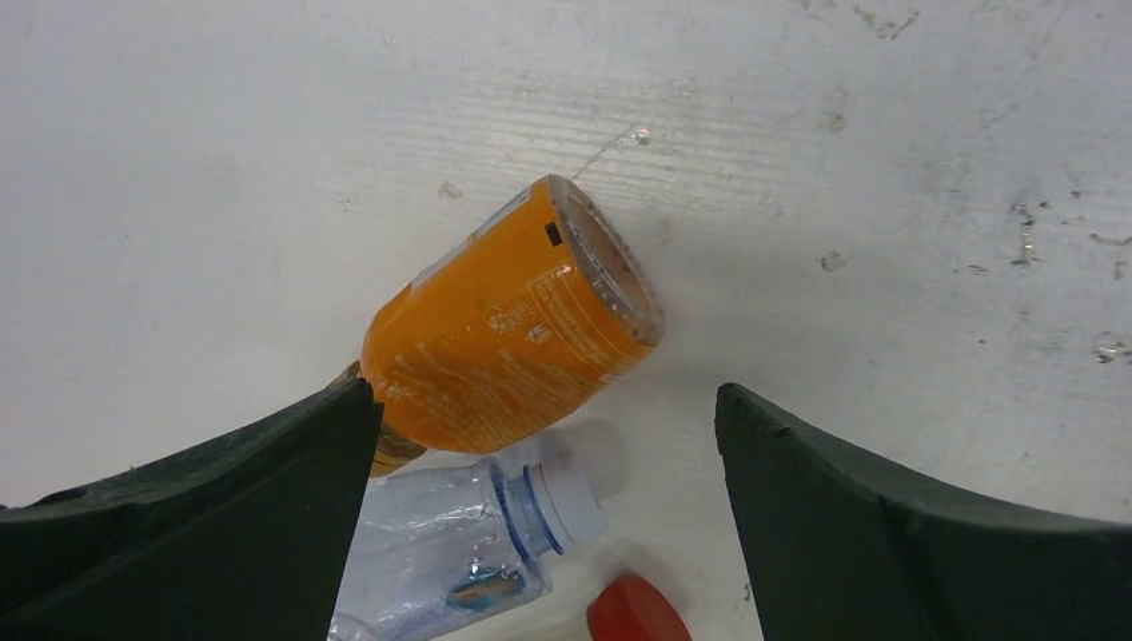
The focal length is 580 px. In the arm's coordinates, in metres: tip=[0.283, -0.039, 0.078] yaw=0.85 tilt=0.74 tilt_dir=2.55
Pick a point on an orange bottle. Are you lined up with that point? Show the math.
Orange bottle: at (529, 317)
Spot straight below the gripper: (551, 379)
Gap right in the picture ≈ -0.005 m
Gap up in the picture ≈ 0.019 m
Picture right, in the arm's axes = (cos(yaw), sin(yaw)) = (cos(0.85), sin(0.85)) = (0.660, 0.751)
Picture up, in the arm's axes = (-sin(yaw), cos(yaw)) = (-0.751, 0.660)
Move = gap right × picture right + gap up × picture up = -0.005 × (0.660, 0.751) + 0.019 × (-0.751, 0.660) = (-0.018, 0.009) m
Target = tip + move = (0.283, -0.039) + (-0.018, 0.009) = (0.265, -0.030) m
Length of the move = √((-0.018)² + 0.009²) = 0.02012 m
Lined up (within 0.02 m)? 0.02012 ≥ 0.02, so no
